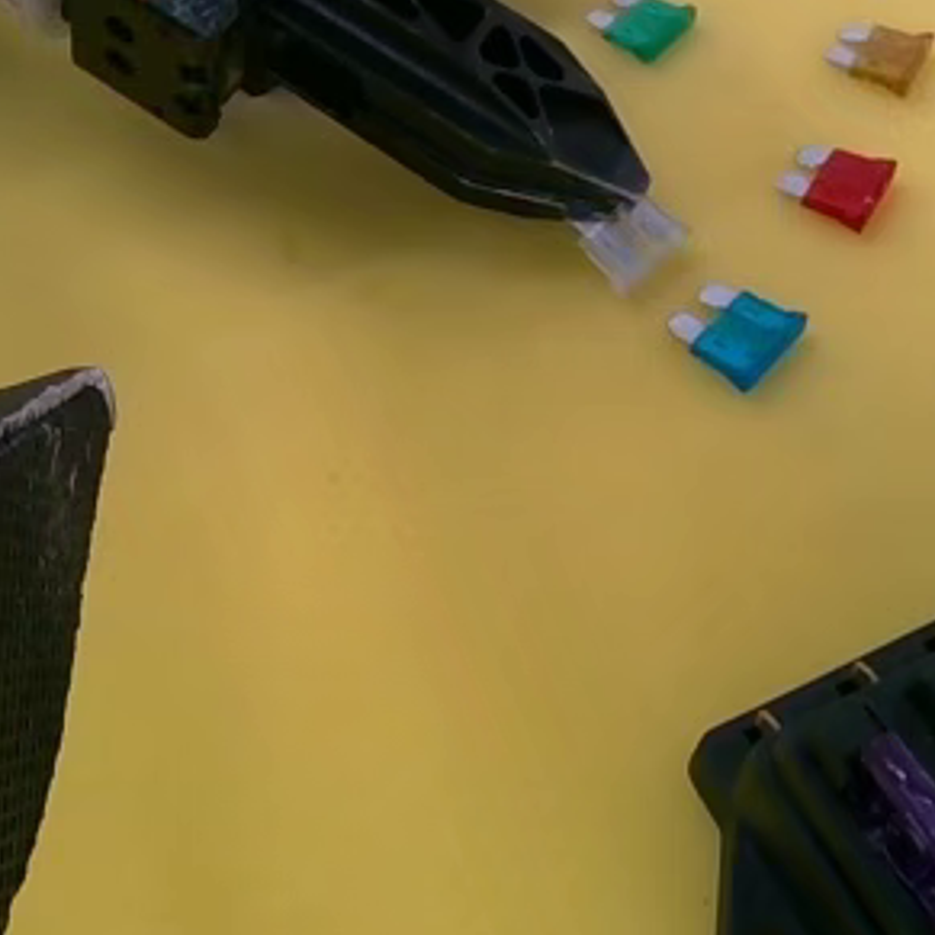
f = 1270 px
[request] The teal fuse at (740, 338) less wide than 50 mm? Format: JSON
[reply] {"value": true}
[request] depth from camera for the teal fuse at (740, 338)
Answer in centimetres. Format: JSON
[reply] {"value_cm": 22.7}
